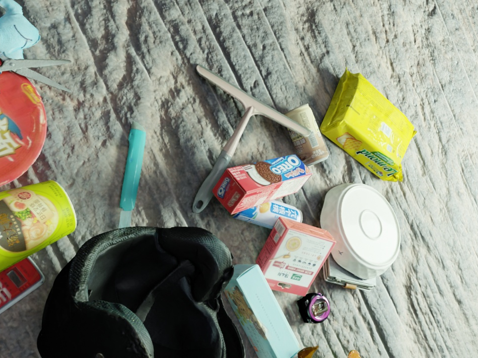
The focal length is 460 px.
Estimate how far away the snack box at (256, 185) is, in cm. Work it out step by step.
Edges: (215, 196), (305, 165)
True size ~ 16.8 cm
Size in the image = sqrt((305 - 215)**2 + (196 - 165)**2) = 95 px
Distance from the camera = focal length * true size / size in the image = 460 * 16.8 / 95 = 81.3 cm
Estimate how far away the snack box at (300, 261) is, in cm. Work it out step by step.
Edges: (309, 225), (275, 290)
True size ~ 13.6 cm
Size in the image = sqrt((309 - 275)**2 + (290 - 225)**2) = 73 px
Distance from the camera = focal length * true size / size in the image = 460 * 13.6 / 73 = 85.7 cm
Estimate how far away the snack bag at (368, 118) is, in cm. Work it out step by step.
Edges: (346, 69), (401, 180)
True size ~ 27.4 cm
Size in the image = sqrt((401 - 346)**2 + (180 - 69)**2) = 124 px
Distance from the camera = focal length * true size / size in the image = 460 * 27.4 / 124 = 101.6 cm
